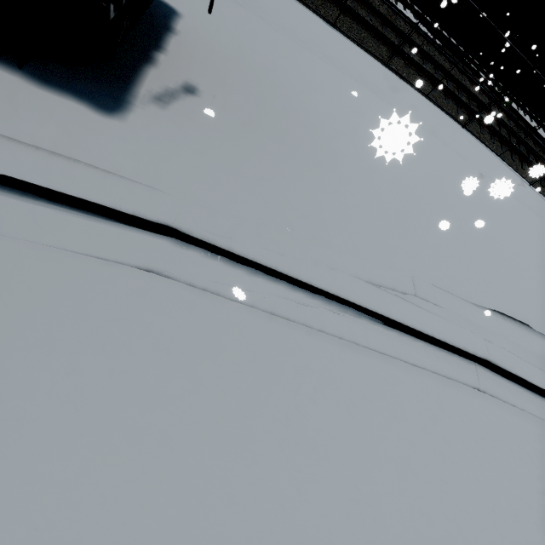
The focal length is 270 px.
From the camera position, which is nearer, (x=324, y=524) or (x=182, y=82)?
(x=324, y=524)

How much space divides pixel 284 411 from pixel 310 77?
5839mm

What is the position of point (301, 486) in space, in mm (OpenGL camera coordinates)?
(251, -1882, -2395)

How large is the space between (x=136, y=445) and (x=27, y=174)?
2.25m

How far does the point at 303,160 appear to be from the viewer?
401 centimetres

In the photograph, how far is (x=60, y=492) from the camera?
1.72 m

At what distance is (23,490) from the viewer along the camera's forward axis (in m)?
1.67

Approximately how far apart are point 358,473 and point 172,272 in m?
2.67

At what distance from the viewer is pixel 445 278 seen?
446 centimetres

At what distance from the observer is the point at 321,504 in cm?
240

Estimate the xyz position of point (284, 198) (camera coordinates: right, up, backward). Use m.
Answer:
(0.16, 0.94, -3.47)

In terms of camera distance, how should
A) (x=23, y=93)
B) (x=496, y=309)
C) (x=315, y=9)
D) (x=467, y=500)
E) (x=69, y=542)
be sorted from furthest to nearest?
(x=315, y=9) > (x=496, y=309) > (x=467, y=500) > (x=23, y=93) > (x=69, y=542)

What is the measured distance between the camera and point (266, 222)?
316 centimetres

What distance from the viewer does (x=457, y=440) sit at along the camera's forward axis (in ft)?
11.3

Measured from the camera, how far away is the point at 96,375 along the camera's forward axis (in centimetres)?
206

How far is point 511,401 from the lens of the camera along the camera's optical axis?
4234mm

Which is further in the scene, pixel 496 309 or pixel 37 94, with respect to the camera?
pixel 496 309

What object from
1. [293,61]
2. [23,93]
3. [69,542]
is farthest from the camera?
[293,61]

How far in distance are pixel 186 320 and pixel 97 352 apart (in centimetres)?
72

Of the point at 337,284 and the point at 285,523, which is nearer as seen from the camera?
the point at 285,523

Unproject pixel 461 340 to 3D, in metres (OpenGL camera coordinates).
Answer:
(2.73, -0.98, -3.93)

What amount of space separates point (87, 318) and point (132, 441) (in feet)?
3.26

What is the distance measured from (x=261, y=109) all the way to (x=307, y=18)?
5.27 meters
